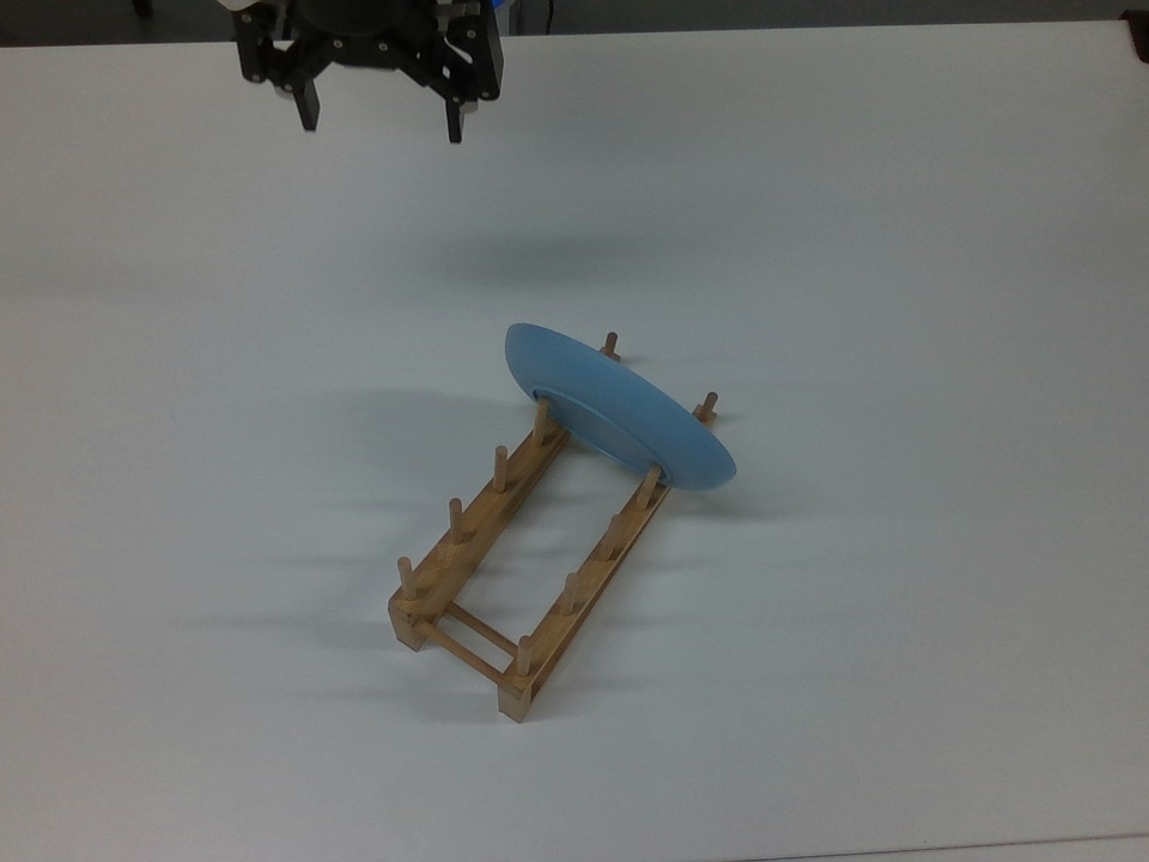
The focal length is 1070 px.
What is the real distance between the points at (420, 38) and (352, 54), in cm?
4.4
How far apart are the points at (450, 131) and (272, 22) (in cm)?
12.2
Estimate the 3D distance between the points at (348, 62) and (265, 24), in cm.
5.0
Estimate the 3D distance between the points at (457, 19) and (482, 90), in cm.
4.8
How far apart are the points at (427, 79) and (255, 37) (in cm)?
9.9
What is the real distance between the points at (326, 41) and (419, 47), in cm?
5.2
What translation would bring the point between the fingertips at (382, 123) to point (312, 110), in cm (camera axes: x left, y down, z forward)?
4.3, -0.6, -0.8
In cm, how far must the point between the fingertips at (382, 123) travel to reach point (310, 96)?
4.7
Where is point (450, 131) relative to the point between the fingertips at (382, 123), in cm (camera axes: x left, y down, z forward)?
-4.5, 0.9, -1.7
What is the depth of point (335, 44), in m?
0.591
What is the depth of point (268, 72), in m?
0.635
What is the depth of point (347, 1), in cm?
53.8
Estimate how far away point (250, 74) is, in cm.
63.0
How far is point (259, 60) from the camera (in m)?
0.618
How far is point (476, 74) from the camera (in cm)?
61.2
